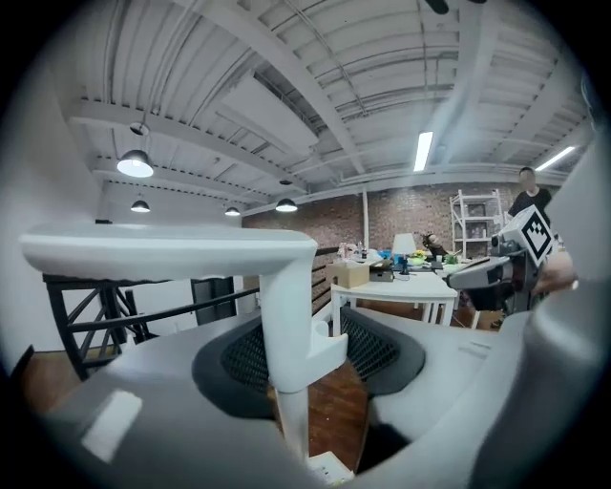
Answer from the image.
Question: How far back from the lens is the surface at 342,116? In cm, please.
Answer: 182.6 cm

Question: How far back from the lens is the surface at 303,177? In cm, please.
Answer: 412.9 cm

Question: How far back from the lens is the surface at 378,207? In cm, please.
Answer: 352.2 cm

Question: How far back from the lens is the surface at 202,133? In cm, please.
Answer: 182.2 cm

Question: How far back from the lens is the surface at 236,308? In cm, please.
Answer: 643.7 cm

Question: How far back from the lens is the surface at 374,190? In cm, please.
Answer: 355.5 cm

